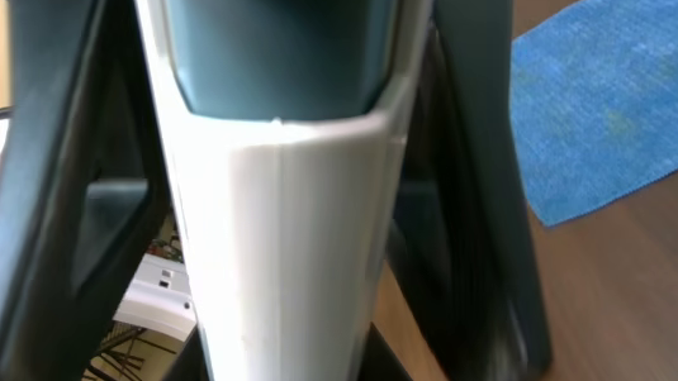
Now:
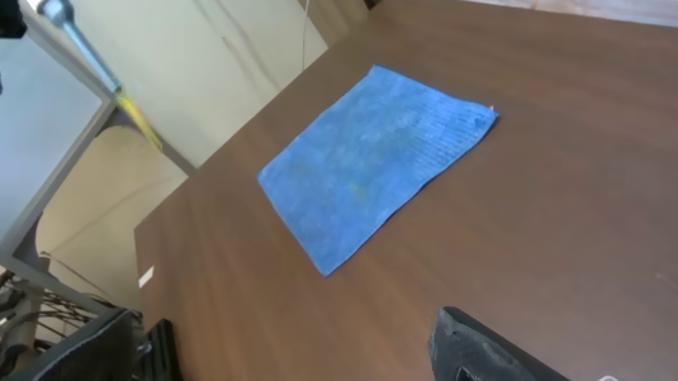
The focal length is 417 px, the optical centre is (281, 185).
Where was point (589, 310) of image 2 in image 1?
out of view
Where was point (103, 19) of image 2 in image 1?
out of view
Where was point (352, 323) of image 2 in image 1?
[586, 298]
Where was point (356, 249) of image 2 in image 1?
[606, 203]
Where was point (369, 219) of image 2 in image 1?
[636, 165]
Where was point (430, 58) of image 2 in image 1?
out of view
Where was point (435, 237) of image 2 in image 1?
out of view
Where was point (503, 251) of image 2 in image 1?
out of view
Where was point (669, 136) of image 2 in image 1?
out of view
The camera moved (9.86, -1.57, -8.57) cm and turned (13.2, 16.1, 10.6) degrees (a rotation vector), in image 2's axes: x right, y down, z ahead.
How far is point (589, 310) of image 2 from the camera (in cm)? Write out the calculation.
In image 1: out of view, so can't triangulate
Depth by eye ≈ 35.1 cm
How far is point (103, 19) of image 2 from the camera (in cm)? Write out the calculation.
In image 1: out of view, so can't triangulate
Depth by eye ≈ 139.5 cm
